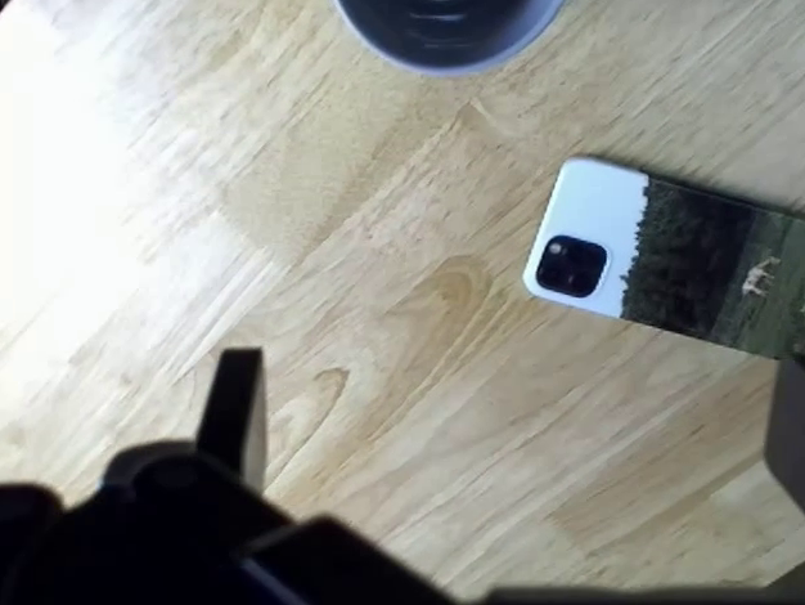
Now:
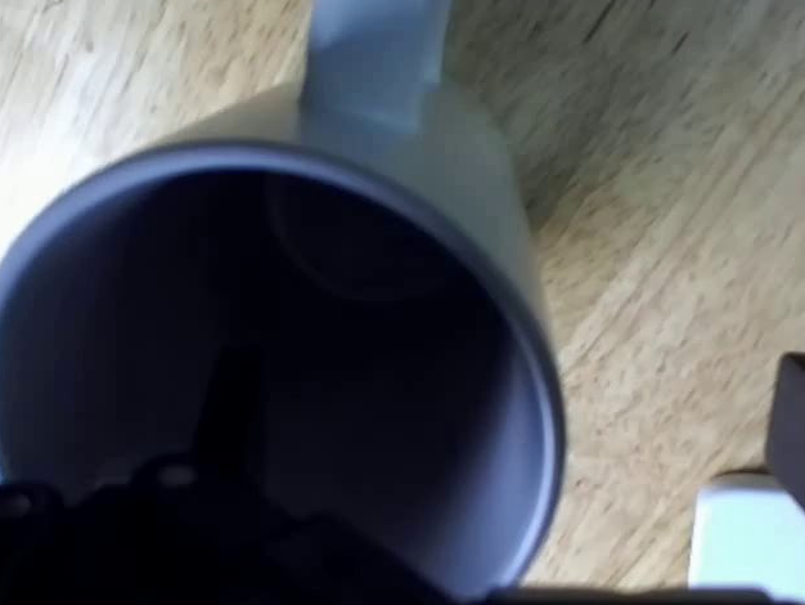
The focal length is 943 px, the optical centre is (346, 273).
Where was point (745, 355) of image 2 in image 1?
[608, 84]
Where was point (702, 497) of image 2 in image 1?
[566, 163]
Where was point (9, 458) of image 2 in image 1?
out of view
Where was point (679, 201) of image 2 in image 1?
out of view
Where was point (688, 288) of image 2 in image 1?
[590, 37]
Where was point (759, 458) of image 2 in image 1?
[600, 149]
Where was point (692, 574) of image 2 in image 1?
[548, 209]
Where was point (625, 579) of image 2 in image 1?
[507, 215]
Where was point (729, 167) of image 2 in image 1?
out of view
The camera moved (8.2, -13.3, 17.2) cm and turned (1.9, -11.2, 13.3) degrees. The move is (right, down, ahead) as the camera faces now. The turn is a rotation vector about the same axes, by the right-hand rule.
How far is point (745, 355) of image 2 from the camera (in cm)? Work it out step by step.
Match in image 1: (608, 84)
Lens distortion: small
Without the rotation = (608, 84) rotated by (-1.9, 11.2, -13.3) degrees = (764, 23)
Parallax in y = 23 - 355 = -332 px
Pixels from centre = 23 - 273 = -250 px
Depth = (focal length · move down - pixels from centre · move ahead) / parallax = (943 · (-13.3) - (-250) · 17.2) / (-332) = (-12541.9 - (-4300)) / (-332) = -8241.9 / (-332) = 24.8 cm
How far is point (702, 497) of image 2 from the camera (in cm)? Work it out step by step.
Match in image 1: (566, 163)
Lens distortion: small
Without the rotation = (566, 163) rotated by (-1.9, 11.2, -13.3) degrees = (739, 116)
Parallax in y = 116 - 497 = -381 px
Pixels from centre = 116 - 273 = -157 px
Depth = (focal length · move down - pixels from centre · move ahead) / parallax = (943 · (-13.3) - (-157) · 17.2) / (-381) = (-12541.9 - (-2700.4)) / (-381) = -9841.5 / (-381) = 25.8 cm
